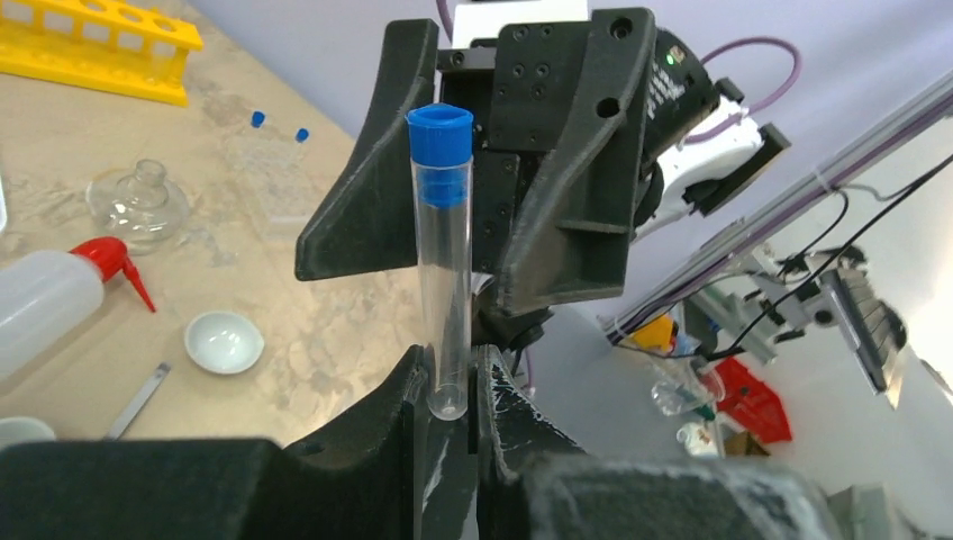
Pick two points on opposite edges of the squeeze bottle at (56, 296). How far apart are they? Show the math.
True span: about 6.3 cm
Edges: (36, 252), (70, 328)
Span in the image = sqrt((70 - 36)^2 + (328 - 252)^2) = 83 px
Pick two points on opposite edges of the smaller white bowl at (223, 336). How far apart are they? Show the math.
True span: about 5.8 cm
Edges: (224, 312), (224, 374)
Span in the image = 374 - 312 = 62 px
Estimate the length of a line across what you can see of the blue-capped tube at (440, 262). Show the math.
True span: about 1.1 cm
Edges: (418, 262), (470, 262)
Span in the image = 470 - 418 = 52 px
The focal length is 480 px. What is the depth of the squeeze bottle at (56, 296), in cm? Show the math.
Distance from the camera = focal length * true span / span in the image = 480 * 6.3 / 83 = 36.4 cm
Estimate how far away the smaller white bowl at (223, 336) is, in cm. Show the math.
Distance from the camera = focal length * true span / span in the image = 480 * 5.8 / 62 = 44.9 cm
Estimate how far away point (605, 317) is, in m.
0.91
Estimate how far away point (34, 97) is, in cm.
48.4
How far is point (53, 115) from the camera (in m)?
0.48
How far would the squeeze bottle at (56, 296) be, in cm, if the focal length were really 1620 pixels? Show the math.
Distance from the camera = focal length * true span / span in the image = 1620 * 6.3 / 83 = 123.0 cm
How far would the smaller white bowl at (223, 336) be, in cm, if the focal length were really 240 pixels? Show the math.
Distance from the camera = focal length * true span / span in the image = 240 * 5.8 / 62 = 22.5 cm
